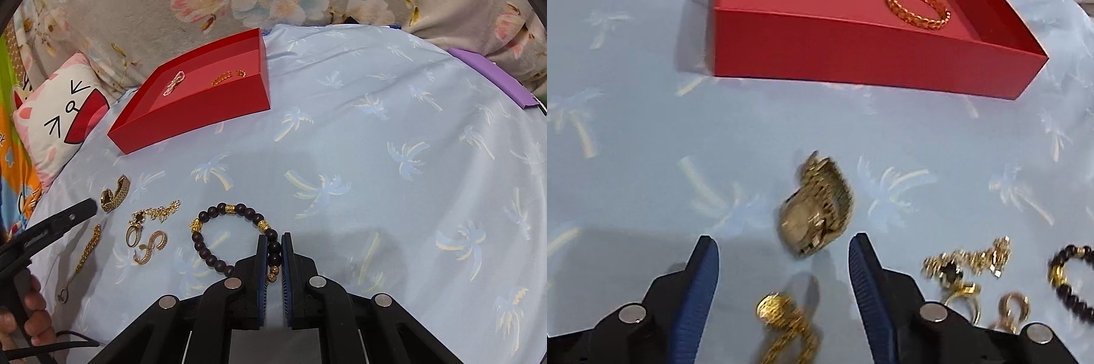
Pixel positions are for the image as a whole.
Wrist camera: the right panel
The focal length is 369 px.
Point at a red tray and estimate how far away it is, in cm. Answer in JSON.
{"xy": [870, 58], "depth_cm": 21.0}
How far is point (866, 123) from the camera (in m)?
0.21
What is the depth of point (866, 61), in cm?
21.3
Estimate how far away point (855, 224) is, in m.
0.16
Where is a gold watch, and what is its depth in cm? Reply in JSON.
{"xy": [818, 216], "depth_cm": 14.2}
